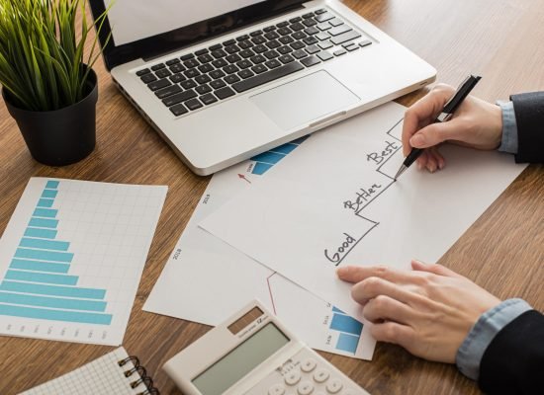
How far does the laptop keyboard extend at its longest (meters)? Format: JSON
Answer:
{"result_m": 0.25}
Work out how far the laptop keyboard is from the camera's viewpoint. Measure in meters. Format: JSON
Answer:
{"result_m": 1.23}
